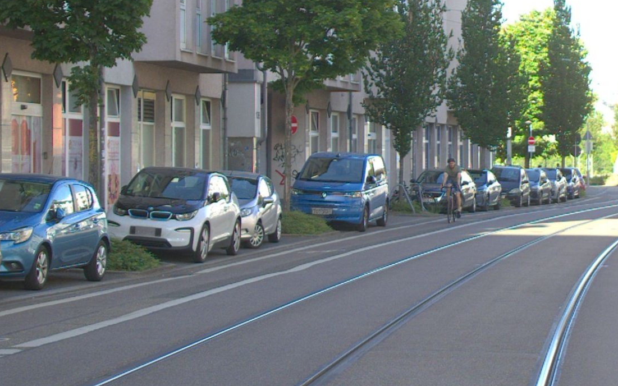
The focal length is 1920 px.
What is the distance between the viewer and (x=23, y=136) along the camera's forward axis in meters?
35.0

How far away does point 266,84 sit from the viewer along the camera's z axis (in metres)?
52.9

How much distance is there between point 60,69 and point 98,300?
1468 cm

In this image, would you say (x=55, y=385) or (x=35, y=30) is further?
(x=35, y=30)

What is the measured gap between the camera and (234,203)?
34.1 meters

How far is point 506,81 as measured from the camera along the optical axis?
237ft

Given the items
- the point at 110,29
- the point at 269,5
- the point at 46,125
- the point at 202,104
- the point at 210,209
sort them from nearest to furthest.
the point at 110,29 → the point at 210,209 → the point at 46,125 → the point at 269,5 → the point at 202,104

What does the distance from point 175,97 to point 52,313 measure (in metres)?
25.5

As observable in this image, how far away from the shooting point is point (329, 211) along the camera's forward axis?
45.0 m

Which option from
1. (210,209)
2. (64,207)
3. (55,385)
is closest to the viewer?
(55,385)

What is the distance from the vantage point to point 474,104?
72.7m

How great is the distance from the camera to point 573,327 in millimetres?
17940

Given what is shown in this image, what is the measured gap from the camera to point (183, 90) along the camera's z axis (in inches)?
1803

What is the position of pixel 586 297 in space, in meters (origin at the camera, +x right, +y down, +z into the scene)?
(3.15, 1.18, 21.72)

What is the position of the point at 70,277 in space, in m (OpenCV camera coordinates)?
(-3.42, 1.20, 27.72)

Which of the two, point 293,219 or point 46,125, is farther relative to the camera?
point 293,219

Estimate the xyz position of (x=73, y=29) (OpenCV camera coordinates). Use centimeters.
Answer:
(-373, -258, 3059)

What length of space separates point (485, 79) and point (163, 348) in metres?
57.1

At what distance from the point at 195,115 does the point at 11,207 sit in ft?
75.7

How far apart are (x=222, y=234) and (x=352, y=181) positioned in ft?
45.5

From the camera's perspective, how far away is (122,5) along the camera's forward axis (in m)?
30.1

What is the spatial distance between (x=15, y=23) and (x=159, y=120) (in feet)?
42.2

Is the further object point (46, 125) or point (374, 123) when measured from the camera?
point (374, 123)
